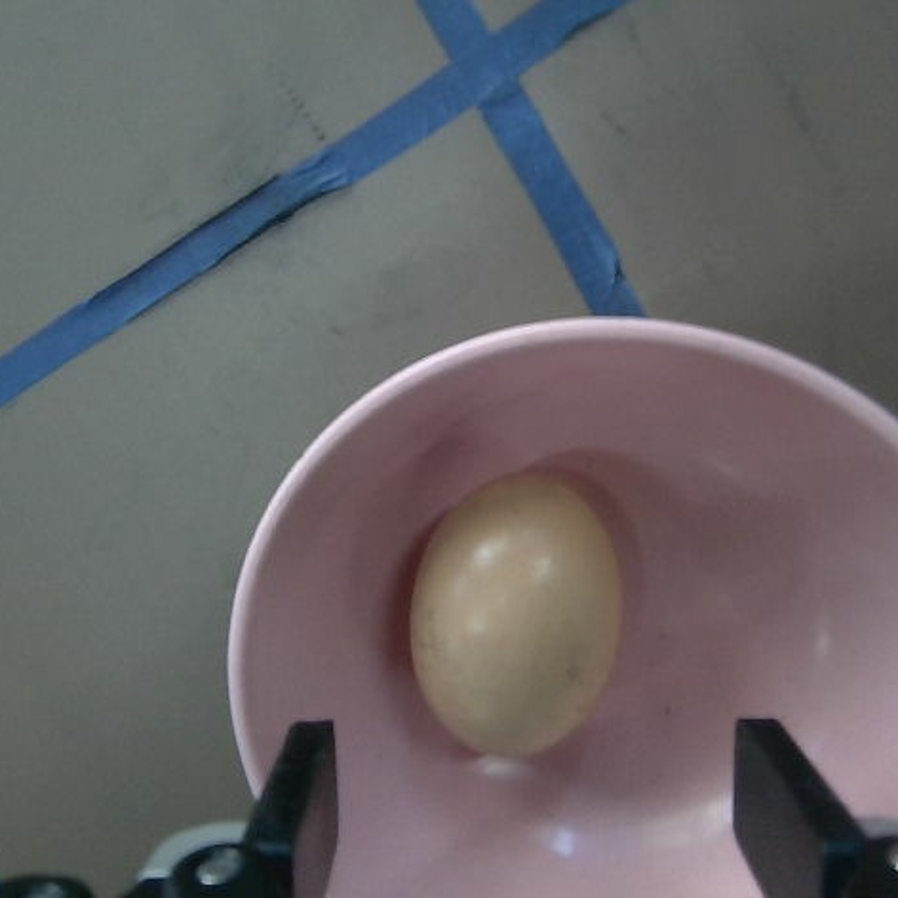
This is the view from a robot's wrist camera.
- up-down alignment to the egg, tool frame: up: 27 millimetres
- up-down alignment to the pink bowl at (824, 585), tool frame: up: 29 millimetres
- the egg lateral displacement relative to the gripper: left: 2 millimetres
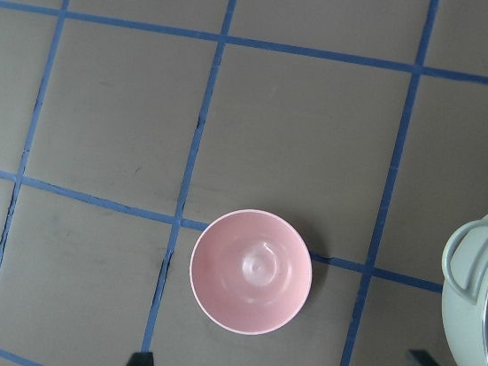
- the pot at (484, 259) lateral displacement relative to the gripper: right: 189 millimetres
